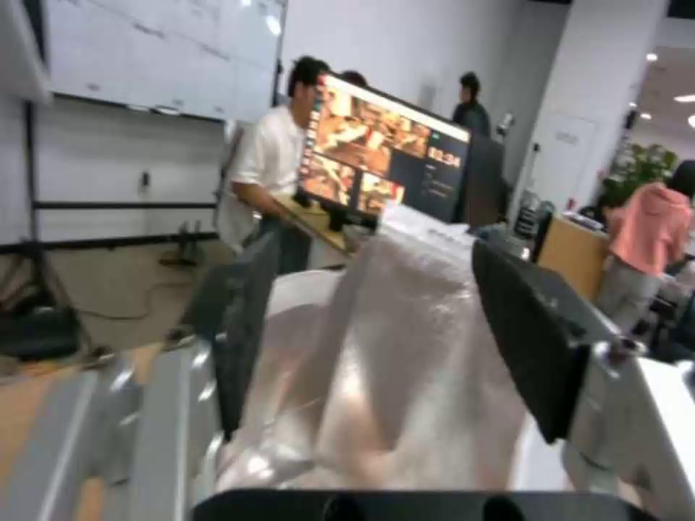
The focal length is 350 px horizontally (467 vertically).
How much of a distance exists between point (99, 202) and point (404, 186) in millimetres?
2318

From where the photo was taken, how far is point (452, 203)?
4.761 feet

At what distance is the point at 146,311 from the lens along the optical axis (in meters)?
2.205

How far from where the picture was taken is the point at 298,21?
297.2 cm

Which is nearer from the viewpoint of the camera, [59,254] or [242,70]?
[59,254]

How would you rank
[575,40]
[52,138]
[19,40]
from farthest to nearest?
[575,40] > [52,138] > [19,40]

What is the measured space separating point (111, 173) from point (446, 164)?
241.1 cm

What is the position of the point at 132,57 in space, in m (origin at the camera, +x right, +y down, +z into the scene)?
(-1.453, -1.023, 2.357)

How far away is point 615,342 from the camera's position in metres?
0.090

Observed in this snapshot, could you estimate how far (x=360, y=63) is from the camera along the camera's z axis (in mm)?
3550

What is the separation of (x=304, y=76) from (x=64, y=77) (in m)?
1.485

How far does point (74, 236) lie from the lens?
2.484 metres

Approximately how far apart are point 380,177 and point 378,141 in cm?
10.8

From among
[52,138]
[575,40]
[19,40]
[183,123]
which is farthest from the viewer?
[575,40]

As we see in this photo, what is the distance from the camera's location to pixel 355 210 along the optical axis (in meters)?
1.440

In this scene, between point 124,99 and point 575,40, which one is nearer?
point 124,99

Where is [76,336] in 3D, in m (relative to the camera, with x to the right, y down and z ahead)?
(-1.293, 0.272, 1.662)

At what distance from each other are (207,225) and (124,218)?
0.667m

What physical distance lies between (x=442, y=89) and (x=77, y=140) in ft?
13.049

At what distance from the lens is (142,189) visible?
2749mm

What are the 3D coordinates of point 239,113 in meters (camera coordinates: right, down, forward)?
(-0.935, -0.948, 3.030)

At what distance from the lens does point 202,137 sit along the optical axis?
2.963 m

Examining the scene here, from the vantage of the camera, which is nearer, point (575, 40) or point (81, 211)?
point (81, 211)
